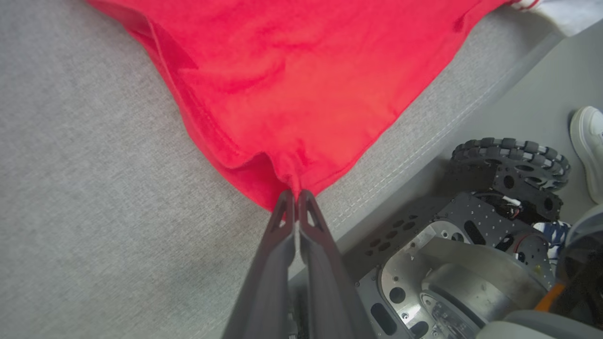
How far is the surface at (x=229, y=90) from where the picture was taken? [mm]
Measured from the camera, the surface at (x=229, y=90) is 141 millimeters away.
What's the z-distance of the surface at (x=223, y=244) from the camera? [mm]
Looking through the camera, the surface at (x=223, y=244) is about 146 millimeters away.
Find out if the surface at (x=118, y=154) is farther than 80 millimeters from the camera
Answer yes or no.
yes
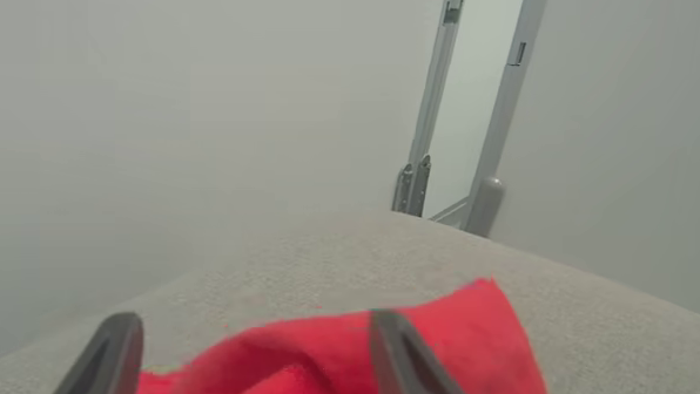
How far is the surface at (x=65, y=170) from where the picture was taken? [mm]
Measured from the camera, the surface at (x=65, y=170) is 562 millimeters away.
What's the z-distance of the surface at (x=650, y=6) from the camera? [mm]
Looking through the camera, the surface at (x=650, y=6) is about 858 millimeters away.
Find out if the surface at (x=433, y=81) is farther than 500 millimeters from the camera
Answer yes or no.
yes
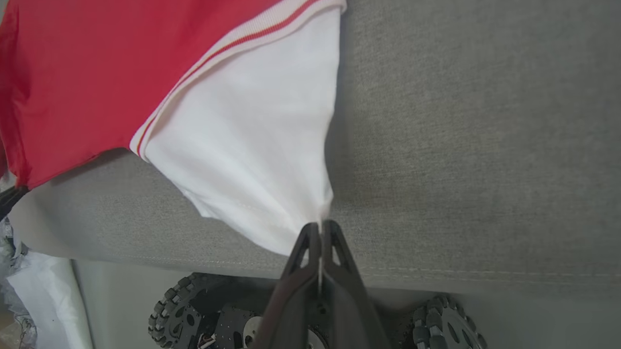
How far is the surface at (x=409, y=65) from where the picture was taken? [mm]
Measured from the camera, the surface at (x=409, y=65) is 126 millimeters away.
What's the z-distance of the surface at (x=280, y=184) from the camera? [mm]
Looking through the camera, the surface at (x=280, y=184) is about 139 millimeters away.
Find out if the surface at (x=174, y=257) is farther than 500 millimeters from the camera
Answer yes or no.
no
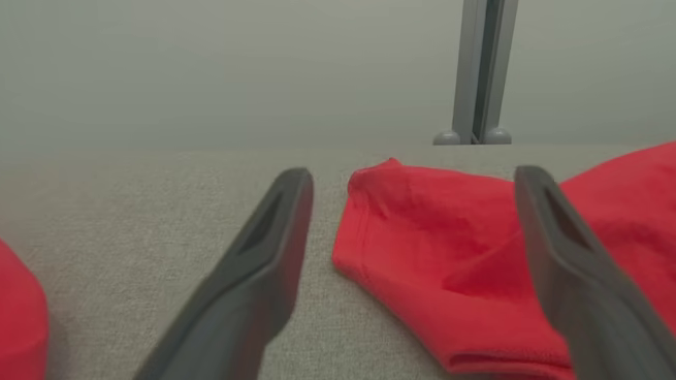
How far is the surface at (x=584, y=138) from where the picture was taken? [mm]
Measured from the camera, the surface at (x=584, y=138) is 705 millimeters away.
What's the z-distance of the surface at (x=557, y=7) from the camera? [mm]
Looking through the camera, the surface at (x=557, y=7) is about 607 millimeters away.
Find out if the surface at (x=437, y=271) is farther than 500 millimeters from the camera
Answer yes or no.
no
